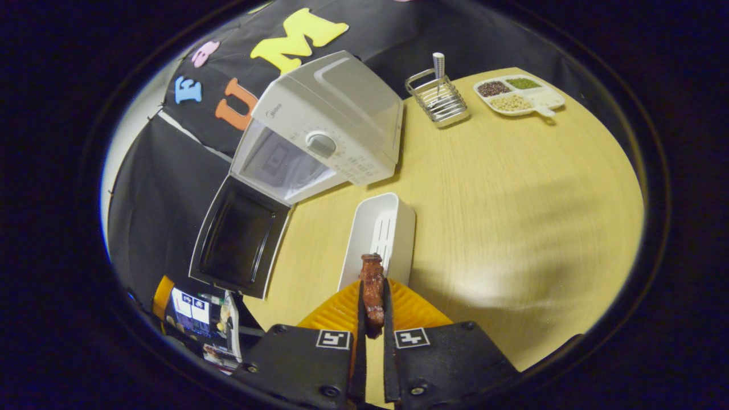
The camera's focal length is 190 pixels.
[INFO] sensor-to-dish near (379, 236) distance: 25 centimetres.
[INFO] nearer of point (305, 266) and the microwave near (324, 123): The microwave near (324, 123).
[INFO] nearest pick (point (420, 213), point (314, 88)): Point (314, 88).
